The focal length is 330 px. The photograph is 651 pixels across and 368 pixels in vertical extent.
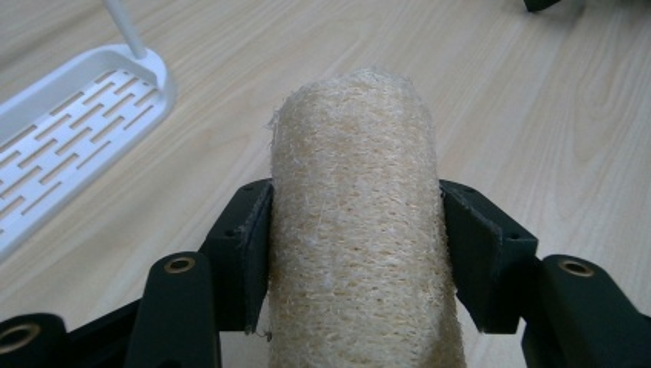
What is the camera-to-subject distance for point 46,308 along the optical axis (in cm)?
14.5

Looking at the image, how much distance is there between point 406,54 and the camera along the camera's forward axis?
0.23 meters

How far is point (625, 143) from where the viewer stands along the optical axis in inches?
7.80

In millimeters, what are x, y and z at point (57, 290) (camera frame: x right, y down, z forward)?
(-121, 48, 149)

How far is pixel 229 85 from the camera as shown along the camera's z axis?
0.21 m

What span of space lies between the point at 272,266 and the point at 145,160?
0.14m

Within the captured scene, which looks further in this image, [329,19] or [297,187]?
[329,19]

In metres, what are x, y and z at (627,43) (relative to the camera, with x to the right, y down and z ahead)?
(0.221, -0.103, 0.243)

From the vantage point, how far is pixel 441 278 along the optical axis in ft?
0.22

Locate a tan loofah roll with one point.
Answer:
(356, 223)

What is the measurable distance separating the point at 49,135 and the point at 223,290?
0.614ft

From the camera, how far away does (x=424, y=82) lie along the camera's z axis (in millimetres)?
218

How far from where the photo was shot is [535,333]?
65mm

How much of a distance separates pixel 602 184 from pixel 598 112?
0.182ft

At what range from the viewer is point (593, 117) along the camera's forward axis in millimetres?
207

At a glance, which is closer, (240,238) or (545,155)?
(240,238)

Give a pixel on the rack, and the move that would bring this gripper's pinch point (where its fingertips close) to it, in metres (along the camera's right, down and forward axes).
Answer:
(68, 146), offset (-0.153, -0.029, 0.071)

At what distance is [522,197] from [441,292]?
0.14m
